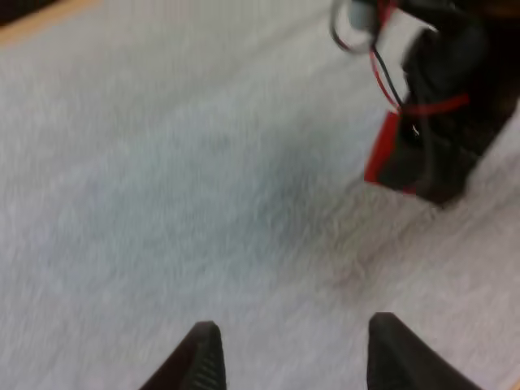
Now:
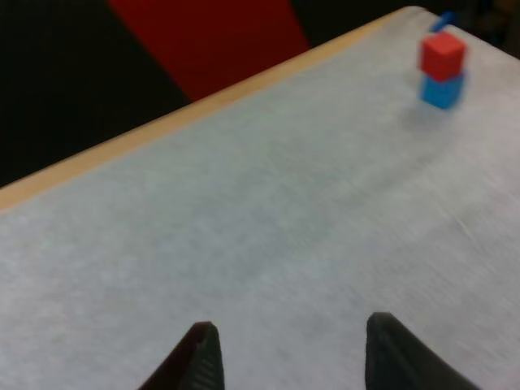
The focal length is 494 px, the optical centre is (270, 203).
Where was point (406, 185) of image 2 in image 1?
[303, 39]
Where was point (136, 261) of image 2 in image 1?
[65, 111]
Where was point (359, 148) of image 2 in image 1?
[264, 12]
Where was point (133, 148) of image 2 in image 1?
[56, 23]
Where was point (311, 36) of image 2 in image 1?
out of view
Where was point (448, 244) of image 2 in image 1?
[335, 82]
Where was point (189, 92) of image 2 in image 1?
out of view
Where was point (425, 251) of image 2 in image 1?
[315, 88]
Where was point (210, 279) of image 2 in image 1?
[131, 121]
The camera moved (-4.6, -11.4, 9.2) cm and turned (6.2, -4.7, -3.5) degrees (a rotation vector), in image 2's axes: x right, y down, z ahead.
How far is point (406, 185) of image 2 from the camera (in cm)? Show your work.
Match in image 1: (303, 39)
Lens distortion: small
Corrected for the turn = (303, 39) rotated by (-6.2, 4.7, 3.5) degrees = (351, 99)
Shift in y = 99 - 185 = -86 px
Pixels from centre = 99 - 203 = -104 px
Depth = (focal length * move down - pixels from centre * move ahead) / shift = (494 * (-11.4) - (-104) * 9.2) / (-86) = (-5631.6 - (-956.8)) / (-86) = -4674.8 / (-86) = 54.4 cm
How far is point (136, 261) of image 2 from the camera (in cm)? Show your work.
Match in image 1: (65, 111)
Lens distortion: small
Corrected for the turn = (65, 111) rotated by (-6.2, 4.7, 3.5) degrees = (118, 157)
Shift in y = 157 - 261 = -104 px
Pixels from centre = 157 - 203 = -46 px
Depth = (focal length * move down - pixels from centre * move ahead) / shift = (494 * (-11.4) - (-46) * 9.2) / (-104) = (-5631.6 - (-423.2)) / (-104) = -5208.4 / (-104) = 50.1 cm
